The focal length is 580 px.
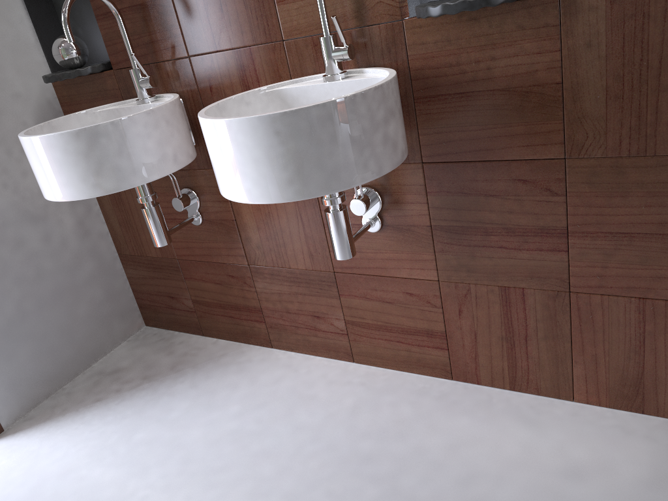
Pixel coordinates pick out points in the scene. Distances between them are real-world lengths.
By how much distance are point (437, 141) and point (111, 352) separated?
1.48 meters

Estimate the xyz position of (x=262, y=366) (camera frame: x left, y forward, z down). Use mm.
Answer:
(230, 1863, 373)

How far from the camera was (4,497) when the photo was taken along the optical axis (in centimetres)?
154

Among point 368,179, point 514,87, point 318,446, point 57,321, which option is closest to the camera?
point 368,179

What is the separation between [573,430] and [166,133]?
1222 millimetres

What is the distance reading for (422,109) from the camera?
1.30m

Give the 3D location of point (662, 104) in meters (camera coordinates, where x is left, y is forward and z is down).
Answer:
(-0.60, 1.06, -0.27)

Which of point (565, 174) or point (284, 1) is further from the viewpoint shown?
point (284, 1)

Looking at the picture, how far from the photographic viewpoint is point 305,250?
65.7 inches

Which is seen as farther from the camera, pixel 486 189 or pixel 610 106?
pixel 486 189

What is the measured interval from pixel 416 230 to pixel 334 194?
0.86 ft

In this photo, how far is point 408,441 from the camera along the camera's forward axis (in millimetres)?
1437

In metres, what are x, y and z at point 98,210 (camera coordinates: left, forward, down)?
(0.84, 2.07, -0.14)

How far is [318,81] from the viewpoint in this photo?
134 cm

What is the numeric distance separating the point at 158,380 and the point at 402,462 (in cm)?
91

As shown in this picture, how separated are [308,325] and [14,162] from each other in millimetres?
1051

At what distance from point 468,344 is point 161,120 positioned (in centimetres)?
97

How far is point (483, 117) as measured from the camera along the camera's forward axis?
1.24m

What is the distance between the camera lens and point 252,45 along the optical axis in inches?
57.3

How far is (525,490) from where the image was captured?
124 cm

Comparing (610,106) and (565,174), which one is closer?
(610,106)

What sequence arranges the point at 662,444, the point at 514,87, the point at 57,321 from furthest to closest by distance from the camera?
the point at 57,321
the point at 662,444
the point at 514,87

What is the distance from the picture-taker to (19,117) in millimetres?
1812
